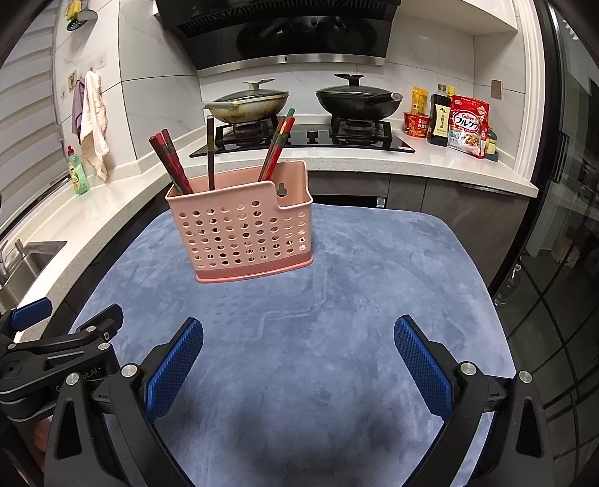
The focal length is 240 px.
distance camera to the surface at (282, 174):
33 centimeters.
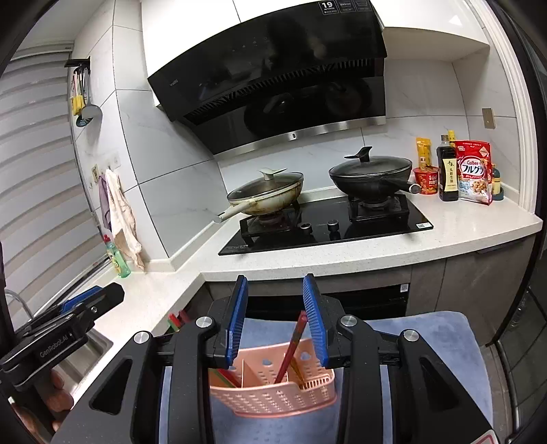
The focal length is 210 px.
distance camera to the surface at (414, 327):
34 centimeters.
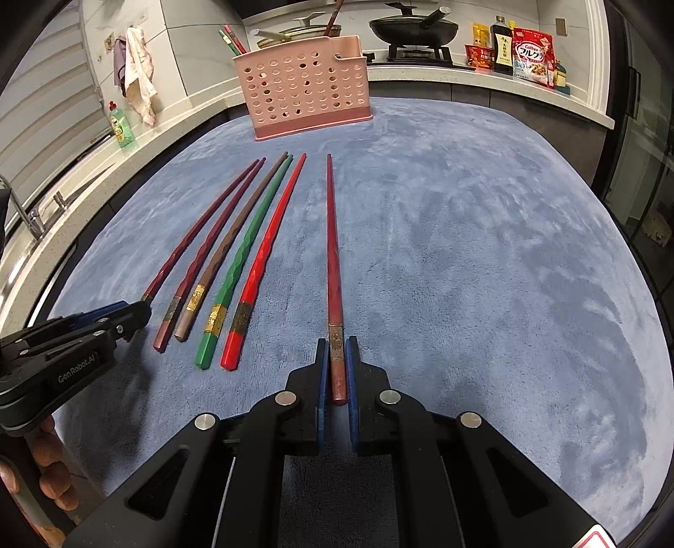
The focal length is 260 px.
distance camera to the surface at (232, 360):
12 centimeters.
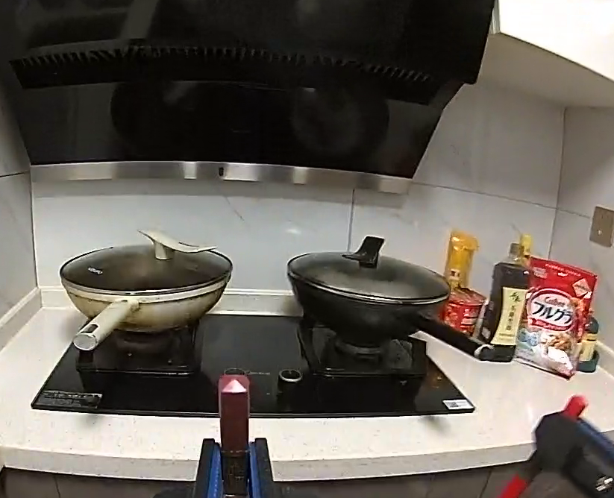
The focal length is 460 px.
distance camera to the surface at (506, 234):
124 centimeters.
